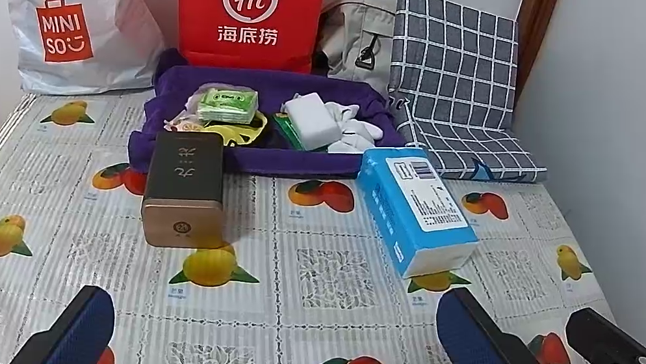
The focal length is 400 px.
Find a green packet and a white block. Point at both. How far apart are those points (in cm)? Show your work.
Green packet: at (226, 104), depth ≈ 52.6 cm
White block: at (311, 118), depth ≈ 53.5 cm
Offset across the image ≈ 11.6 cm
Depth offset = 53.5 − 52.6 = 0.9 cm
Total distance = √(offset across the image² + depth offset²) = √(11.6² + 0.9²) = 11.6 cm
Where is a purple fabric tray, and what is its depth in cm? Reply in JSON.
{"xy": [271, 161], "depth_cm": 49.2}
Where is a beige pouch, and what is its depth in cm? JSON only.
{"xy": [357, 37], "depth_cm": 64.7}
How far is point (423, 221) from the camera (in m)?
0.404
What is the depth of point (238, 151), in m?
0.488
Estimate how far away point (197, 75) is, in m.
0.620
